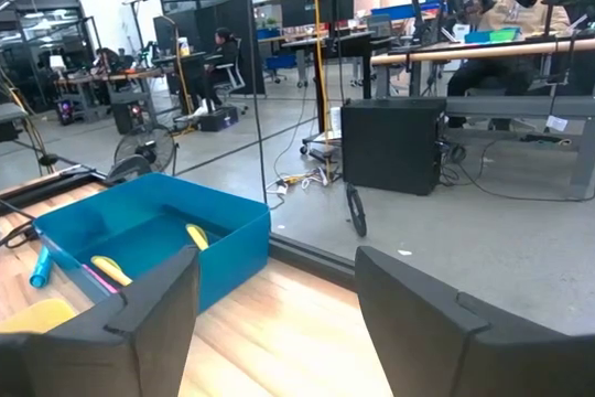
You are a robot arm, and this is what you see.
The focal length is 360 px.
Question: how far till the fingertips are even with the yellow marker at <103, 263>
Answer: 0.279 m

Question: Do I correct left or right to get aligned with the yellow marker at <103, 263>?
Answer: Left

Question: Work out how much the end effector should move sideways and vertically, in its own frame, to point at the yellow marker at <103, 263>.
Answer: 0.182 m left, 0.164 m down

